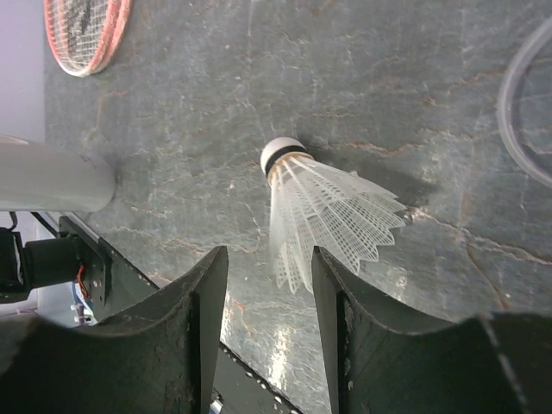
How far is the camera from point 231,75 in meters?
0.234

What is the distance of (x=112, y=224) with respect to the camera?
1.326 feet

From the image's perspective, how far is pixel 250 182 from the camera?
22.8 centimetres

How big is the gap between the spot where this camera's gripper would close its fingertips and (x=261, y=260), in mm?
78

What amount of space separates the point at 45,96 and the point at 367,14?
0.624 m

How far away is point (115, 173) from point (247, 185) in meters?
0.229

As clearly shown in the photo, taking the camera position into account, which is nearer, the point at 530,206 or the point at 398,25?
the point at 530,206

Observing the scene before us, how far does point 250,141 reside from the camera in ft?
0.738

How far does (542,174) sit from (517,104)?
2.7 cm

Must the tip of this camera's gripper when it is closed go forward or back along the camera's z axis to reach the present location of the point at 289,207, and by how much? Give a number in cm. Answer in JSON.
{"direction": "forward", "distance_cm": 3.0}

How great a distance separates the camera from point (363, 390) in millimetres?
66

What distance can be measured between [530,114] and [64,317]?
661 mm

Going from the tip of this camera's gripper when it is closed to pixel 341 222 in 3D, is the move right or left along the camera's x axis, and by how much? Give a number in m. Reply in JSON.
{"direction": "right", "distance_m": 0.036}

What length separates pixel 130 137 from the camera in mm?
353

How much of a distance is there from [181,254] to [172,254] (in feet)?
0.051

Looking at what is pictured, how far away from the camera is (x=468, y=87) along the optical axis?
0.439ft

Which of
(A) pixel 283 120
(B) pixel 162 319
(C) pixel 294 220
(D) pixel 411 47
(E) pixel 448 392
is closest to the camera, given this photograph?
(E) pixel 448 392

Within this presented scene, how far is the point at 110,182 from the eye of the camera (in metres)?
0.383

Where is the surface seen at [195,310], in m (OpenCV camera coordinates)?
(-0.020, 0.026, 0.085)

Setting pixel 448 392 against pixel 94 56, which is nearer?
pixel 448 392

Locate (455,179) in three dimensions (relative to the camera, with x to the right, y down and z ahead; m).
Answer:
(0.076, -0.012, 0.140)

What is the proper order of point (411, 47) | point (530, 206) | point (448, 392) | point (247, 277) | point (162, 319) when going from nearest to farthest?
1. point (448, 392)
2. point (162, 319)
3. point (530, 206)
4. point (411, 47)
5. point (247, 277)

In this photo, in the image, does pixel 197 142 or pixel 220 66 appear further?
pixel 197 142

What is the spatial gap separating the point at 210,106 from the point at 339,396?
0.715ft

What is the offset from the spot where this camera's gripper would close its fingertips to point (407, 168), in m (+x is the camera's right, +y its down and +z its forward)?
(0.063, -0.039, 0.004)

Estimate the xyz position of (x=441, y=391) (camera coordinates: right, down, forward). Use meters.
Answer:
(0.021, 0.023, 0.043)

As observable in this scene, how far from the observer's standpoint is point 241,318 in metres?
0.245
